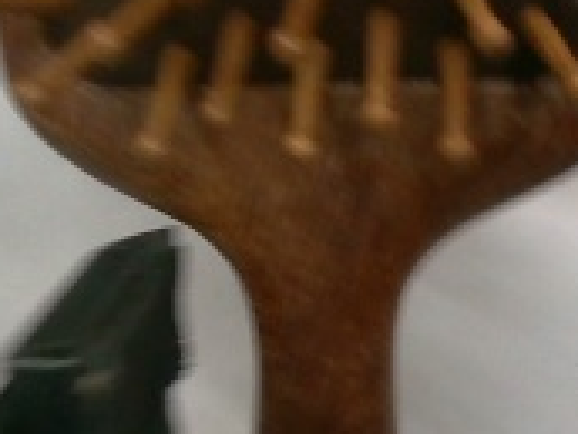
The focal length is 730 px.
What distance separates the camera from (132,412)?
0.245 ft

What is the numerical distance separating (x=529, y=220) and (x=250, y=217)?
20.8 cm

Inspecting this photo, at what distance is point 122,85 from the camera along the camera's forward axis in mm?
94

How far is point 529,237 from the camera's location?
0.871 feet

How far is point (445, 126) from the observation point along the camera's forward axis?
0.293 feet

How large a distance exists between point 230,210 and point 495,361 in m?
0.158

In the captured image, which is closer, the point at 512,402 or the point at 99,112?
the point at 99,112

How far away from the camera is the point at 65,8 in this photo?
93mm

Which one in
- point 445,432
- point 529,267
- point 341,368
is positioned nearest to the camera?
point 341,368

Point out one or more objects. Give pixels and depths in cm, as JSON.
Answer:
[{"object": "handle", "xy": [331, 398], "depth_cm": 8.3}]

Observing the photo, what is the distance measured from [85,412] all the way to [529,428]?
0.549 ft

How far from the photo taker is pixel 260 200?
0.088m

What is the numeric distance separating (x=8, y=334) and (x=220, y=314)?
66 mm

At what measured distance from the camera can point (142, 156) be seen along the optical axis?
3.60 inches

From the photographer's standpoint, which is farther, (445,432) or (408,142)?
(445,432)

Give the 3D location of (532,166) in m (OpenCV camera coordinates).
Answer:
(0.031, -0.006, 0.092)

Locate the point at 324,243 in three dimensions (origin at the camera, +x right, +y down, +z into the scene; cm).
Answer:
(0.4, 0.3, 8.7)

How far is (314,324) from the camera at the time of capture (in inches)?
3.35
